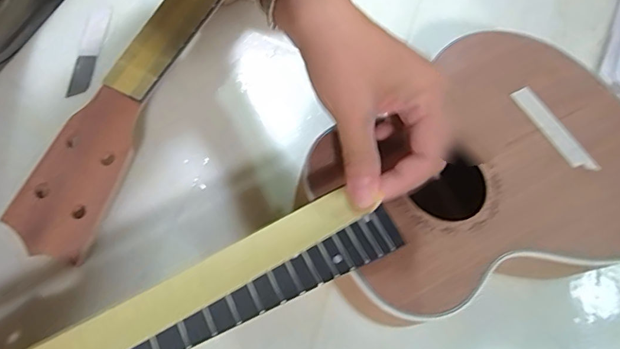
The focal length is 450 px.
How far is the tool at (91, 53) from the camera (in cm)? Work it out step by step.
Edge pixels: (102, 8), (75, 96)
Real size across the view ≈ 8.4 cm
Apparent size = sqrt((102 - 75)^2 + (96 - 8)^2) = 92 px
Depth = focal length * real size / apparent size = 450 * 8.4 / 92 = 41.1 cm
